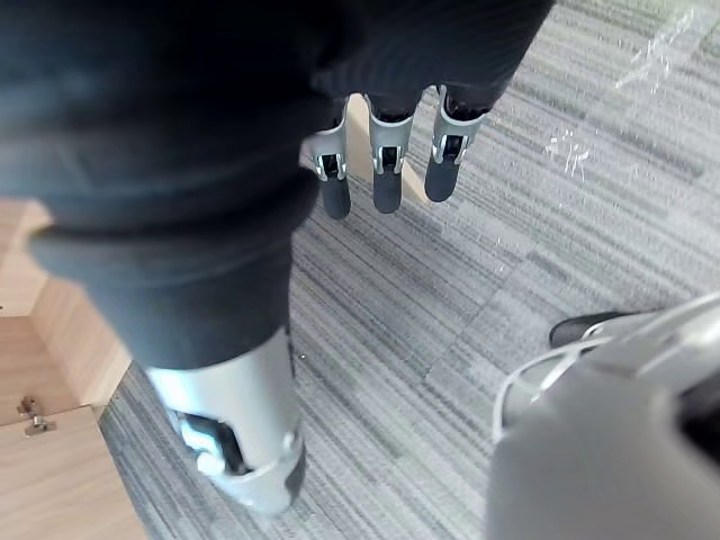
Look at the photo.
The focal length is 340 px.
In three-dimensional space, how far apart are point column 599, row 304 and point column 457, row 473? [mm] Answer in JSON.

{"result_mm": 340}

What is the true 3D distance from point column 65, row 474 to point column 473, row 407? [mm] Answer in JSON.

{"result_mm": 836}

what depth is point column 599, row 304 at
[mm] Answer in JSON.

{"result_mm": 480}

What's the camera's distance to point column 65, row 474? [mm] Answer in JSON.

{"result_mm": 708}

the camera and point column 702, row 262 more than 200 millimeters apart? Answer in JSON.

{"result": true}

